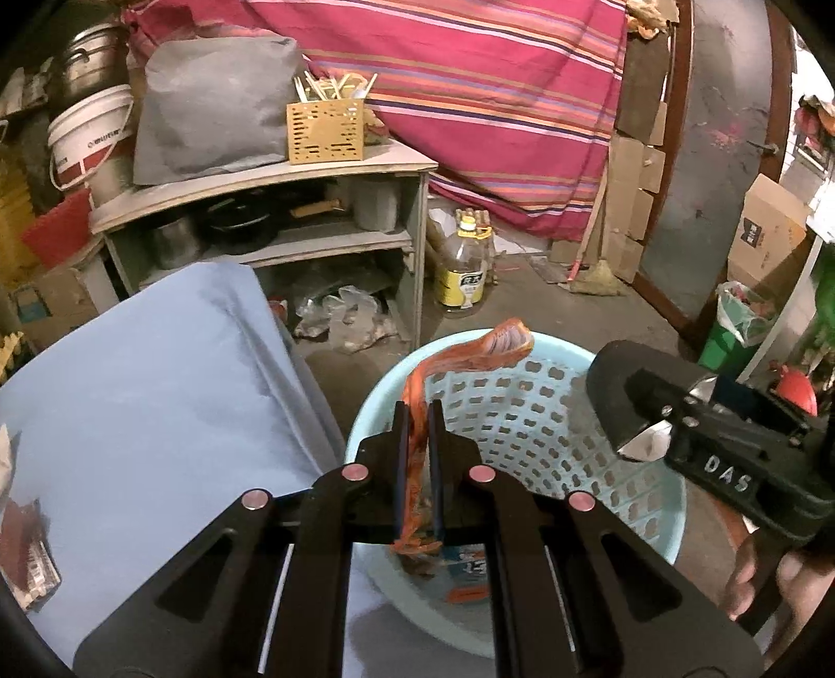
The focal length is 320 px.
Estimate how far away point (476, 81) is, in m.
0.75
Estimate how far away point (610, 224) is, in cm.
122.6
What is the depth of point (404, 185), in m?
0.65
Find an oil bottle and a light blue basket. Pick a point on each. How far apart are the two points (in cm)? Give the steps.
Oil bottle: pixel (465, 257), depth ≈ 96.0 cm
Light blue basket: pixel (528, 415), depth ≈ 30.7 cm
Gap across the image ≈ 31.5 cm
Depth gap = 96.0 - 30.7 = 65.3 cm
Total distance = √(gap across the image² + depth gap²) = √(31.5² + 65.3²) = 72.5 cm
